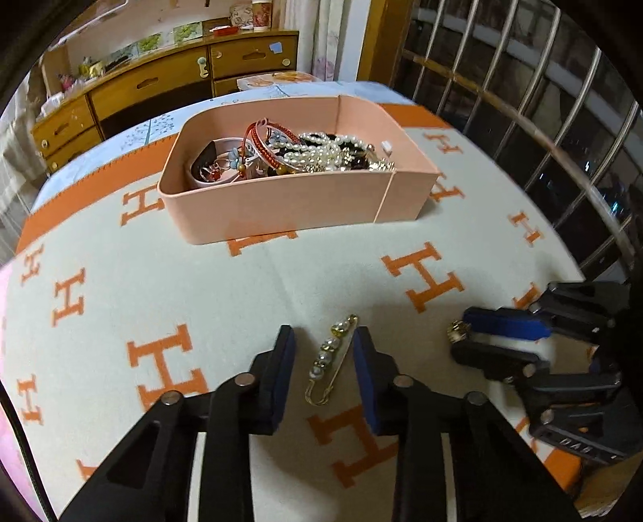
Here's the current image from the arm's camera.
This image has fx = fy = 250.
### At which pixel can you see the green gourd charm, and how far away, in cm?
no green gourd charm in view

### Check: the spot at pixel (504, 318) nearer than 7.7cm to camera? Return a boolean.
false

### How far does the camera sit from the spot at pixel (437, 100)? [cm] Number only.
55.4

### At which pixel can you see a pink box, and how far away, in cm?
(281, 209), 14.4cm

